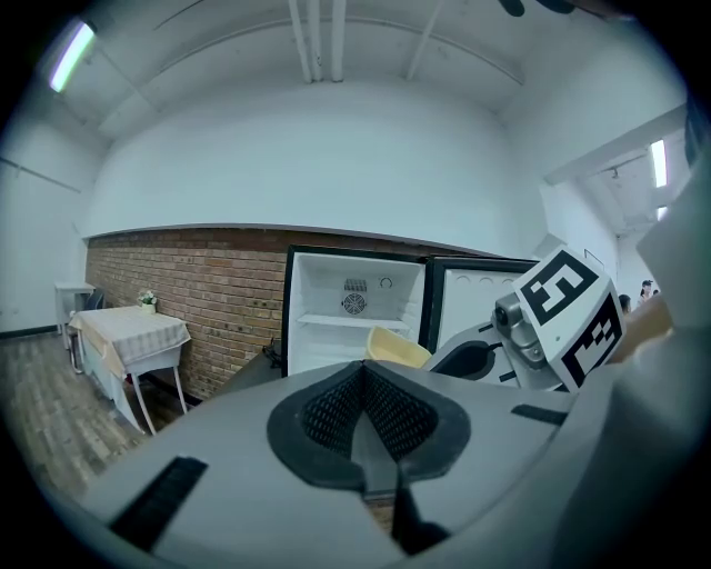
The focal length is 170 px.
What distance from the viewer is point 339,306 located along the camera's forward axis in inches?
26.39

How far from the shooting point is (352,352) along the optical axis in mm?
670

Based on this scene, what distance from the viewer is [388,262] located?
1.565 feet

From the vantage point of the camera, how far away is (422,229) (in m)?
0.92

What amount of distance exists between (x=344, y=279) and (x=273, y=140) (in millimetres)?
1054

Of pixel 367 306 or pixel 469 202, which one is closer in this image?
pixel 367 306

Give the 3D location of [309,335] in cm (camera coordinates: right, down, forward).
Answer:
(-19.5, 21.4, 65.0)

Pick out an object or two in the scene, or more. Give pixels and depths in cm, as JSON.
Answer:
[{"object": "fridge", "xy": [357, 307], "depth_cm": 66.7}, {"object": "container", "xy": [397, 347], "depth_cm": 30.8}]

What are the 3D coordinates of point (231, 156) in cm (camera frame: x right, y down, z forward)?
(-84.6, -85.2, 81.0)

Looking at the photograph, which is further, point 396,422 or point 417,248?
point 417,248

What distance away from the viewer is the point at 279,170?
0.84 metres

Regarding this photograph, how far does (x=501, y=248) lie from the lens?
0.98 meters

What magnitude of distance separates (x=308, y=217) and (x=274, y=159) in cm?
47.0

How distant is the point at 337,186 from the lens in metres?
0.88

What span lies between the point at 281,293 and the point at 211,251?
0.61 m

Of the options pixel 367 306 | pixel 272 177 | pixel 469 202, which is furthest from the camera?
pixel 469 202

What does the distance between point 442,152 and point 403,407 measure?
1415mm

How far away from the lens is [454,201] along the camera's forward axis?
93.8cm
